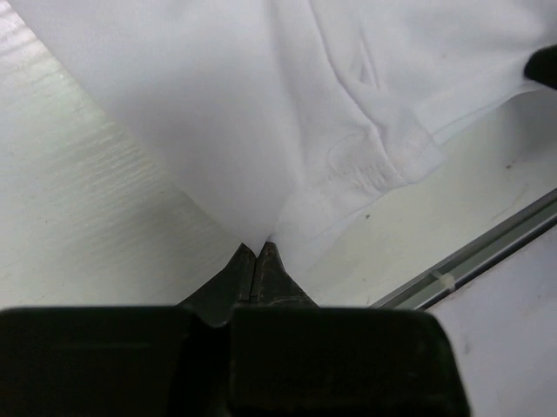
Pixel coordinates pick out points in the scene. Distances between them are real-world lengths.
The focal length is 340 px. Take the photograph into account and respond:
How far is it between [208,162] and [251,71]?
42 millimetres

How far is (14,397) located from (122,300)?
0.480 ft

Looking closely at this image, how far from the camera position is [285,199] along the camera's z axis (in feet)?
0.54

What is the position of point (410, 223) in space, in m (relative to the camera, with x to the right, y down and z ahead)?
(0.087, 0.007, 0.214)

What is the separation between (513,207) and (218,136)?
22.3cm

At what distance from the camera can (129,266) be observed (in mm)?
160

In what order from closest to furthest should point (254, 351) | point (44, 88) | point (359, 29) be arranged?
point (254, 351) → point (44, 88) → point (359, 29)

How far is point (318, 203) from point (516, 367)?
1.056 ft

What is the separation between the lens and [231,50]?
0.13 metres

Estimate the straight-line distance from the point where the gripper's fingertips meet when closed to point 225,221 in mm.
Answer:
26

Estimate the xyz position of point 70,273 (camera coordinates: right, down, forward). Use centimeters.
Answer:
(-9.0, 2.7, 15.1)

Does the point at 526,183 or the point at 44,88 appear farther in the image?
the point at 526,183

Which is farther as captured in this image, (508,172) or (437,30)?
(508,172)

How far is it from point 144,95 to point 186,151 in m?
0.03

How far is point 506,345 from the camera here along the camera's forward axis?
0.31 metres

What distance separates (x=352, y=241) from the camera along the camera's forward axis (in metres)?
0.20

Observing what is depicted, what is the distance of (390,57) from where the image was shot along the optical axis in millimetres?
154

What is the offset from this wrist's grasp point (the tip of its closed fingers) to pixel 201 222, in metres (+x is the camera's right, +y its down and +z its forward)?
(-0.028, -0.011, 0.014)

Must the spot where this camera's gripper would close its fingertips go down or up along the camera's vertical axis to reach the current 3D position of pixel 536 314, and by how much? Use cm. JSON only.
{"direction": "down", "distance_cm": 7.8}

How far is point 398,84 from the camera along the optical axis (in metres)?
0.16

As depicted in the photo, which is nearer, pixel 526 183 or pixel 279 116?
pixel 279 116

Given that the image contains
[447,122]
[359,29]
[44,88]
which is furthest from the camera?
[447,122]

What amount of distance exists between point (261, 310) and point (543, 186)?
29.4 cm

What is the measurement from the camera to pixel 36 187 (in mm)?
134

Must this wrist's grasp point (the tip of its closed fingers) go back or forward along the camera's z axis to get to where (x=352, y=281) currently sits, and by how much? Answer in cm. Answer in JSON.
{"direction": "forward", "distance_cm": 6.6}

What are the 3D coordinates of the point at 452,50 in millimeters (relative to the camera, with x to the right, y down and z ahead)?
(87, -77, 162)

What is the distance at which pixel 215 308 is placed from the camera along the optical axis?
0.08 m
